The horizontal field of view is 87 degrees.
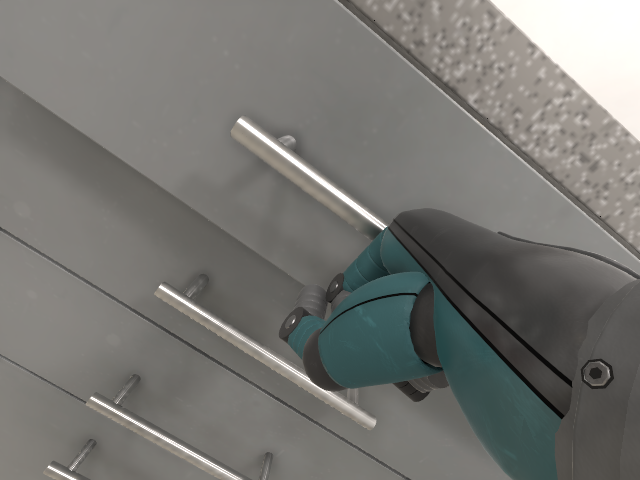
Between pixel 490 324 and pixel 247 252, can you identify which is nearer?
pixel 490 324

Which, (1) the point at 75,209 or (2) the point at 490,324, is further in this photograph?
(1) the point at 75,209

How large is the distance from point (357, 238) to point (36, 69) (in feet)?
0.676

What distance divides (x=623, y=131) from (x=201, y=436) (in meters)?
0.431

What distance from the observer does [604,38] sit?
0.673m

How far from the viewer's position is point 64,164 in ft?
0.848

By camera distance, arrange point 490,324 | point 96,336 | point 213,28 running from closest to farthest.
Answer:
point 490,324 → point 213,28 → point 96,336

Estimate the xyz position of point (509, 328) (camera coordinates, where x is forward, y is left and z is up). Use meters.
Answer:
(0.060, -0.034, -0.016)

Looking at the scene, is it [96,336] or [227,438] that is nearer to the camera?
[96,336]

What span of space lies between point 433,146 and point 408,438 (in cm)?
28.8

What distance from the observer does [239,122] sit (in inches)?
5.81

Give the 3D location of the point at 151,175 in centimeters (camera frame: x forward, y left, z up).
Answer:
(20.6, 10.3, 3.9)

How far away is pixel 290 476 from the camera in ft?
1.212

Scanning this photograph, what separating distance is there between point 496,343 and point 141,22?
21.4cm

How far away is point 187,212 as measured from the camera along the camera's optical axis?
26.4cm

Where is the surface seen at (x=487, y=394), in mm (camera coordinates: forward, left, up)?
(61, -30, -28)

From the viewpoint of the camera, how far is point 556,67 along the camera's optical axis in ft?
0.562

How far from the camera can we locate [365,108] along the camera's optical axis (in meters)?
0.181

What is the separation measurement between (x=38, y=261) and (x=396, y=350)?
337 millimetres

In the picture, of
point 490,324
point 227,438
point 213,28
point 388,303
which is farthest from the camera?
point 227,438

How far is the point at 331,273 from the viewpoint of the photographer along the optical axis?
219 mm

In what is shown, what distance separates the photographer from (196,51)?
0.584ft

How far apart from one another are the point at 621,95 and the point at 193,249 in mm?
907
